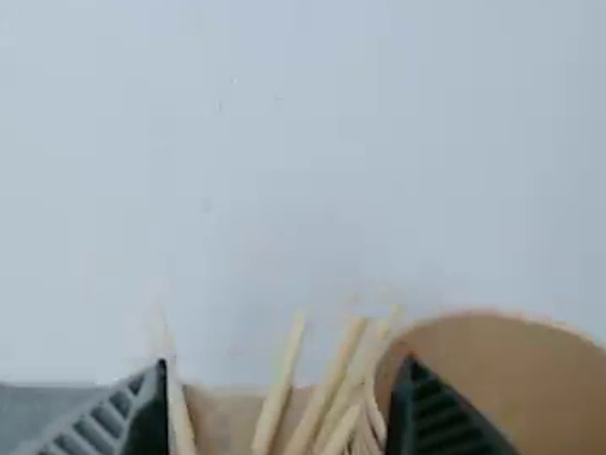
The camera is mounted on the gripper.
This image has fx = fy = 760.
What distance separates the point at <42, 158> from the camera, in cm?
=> roughly 37.1 centimetres
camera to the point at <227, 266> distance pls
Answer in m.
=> roughly 0.423 metres
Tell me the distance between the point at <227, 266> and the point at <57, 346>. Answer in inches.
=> roughly 4.8 inches
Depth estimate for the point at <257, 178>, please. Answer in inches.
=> roughly 15.4 inches
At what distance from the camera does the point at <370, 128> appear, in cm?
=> roughly 38.5 centimetres
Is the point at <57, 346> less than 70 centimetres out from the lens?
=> yep
